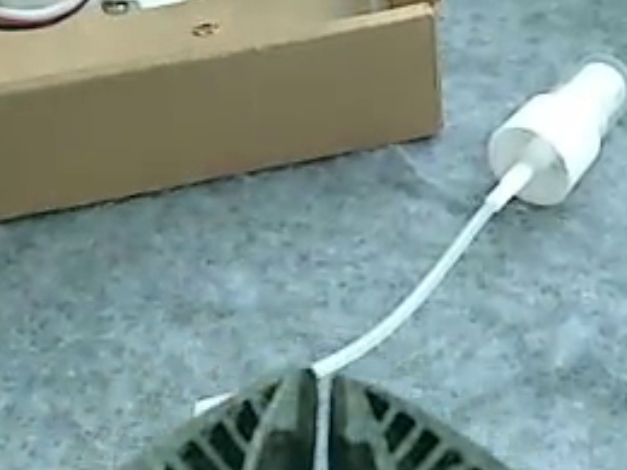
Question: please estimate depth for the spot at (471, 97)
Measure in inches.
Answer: approximately 12in

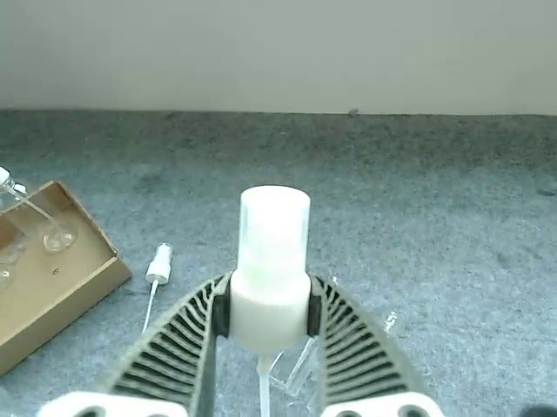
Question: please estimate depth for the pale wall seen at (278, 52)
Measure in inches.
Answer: approximately 19in

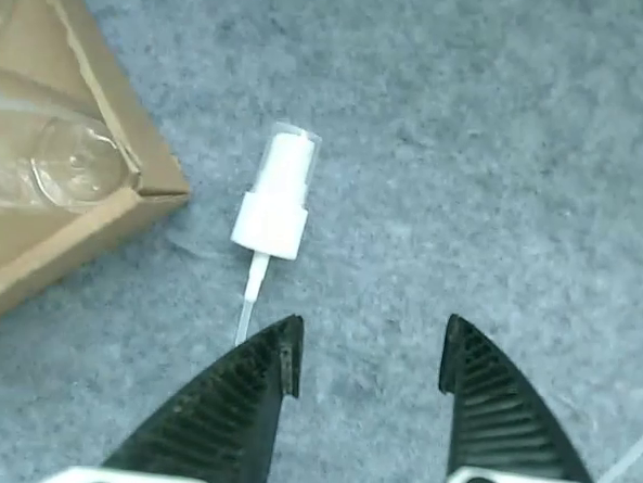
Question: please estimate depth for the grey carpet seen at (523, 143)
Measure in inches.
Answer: approximately 6in

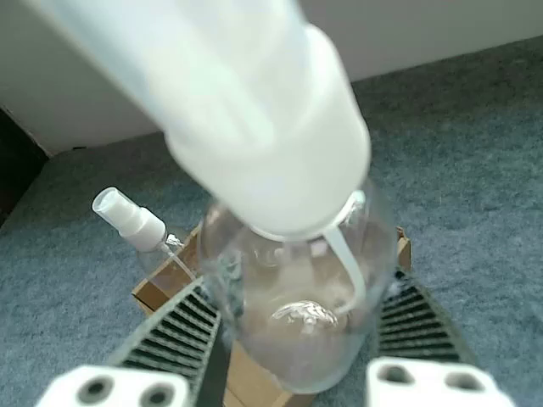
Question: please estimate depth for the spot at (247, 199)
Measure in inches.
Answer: approximately 3in

